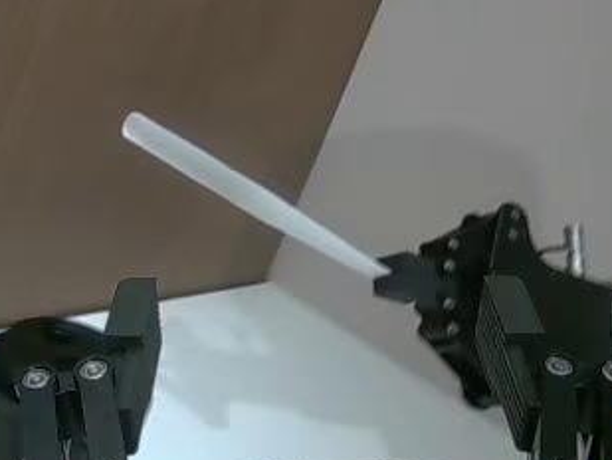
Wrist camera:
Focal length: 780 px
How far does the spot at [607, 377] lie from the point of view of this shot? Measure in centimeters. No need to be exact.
approximately 15cm
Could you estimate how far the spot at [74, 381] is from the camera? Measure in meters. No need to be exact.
approximately 0.15m
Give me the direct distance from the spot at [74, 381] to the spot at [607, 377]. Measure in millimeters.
approximately 99mm
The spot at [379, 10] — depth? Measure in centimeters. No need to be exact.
approximately 84cm
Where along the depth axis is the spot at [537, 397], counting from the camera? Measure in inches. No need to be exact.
approximately 6in
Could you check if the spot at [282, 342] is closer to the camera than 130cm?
yep
